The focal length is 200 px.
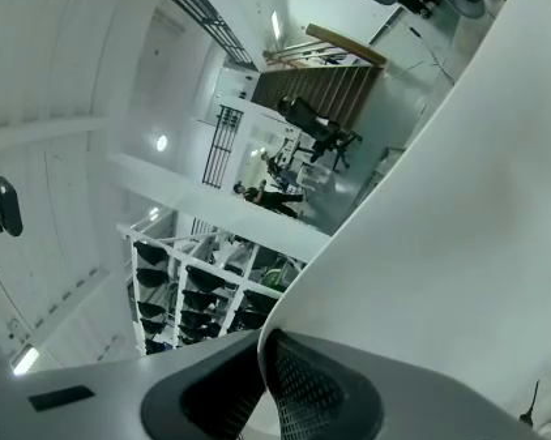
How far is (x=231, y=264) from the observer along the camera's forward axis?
56.47 inches

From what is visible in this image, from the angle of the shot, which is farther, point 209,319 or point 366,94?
point 366,94

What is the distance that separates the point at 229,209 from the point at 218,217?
0.113m

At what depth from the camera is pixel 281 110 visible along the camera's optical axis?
2.270m

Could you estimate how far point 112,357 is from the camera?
2.496 meters

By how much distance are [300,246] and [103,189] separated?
2178 millimetres

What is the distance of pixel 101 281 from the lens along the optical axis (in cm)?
201.7

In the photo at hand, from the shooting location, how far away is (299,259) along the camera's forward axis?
1.544 meters

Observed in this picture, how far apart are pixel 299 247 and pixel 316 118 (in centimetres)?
170.2

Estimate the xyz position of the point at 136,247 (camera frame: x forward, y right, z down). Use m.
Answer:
(1.146, -0.933, 0.173)

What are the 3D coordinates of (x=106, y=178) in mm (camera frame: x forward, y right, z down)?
(1512, -1597, -427)

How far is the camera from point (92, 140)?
4.469 ft

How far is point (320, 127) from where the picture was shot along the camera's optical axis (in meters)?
2.314

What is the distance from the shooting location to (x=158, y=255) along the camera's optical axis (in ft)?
3.834

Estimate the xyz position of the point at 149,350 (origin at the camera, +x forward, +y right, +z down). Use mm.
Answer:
(1809, -1502, 1543)

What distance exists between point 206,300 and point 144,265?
539 millimetres

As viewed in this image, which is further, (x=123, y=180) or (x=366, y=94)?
(x=366, y=94)

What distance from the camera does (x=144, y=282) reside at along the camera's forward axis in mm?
1237

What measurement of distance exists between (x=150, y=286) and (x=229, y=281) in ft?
2.102

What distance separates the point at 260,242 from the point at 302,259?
0.366 metres
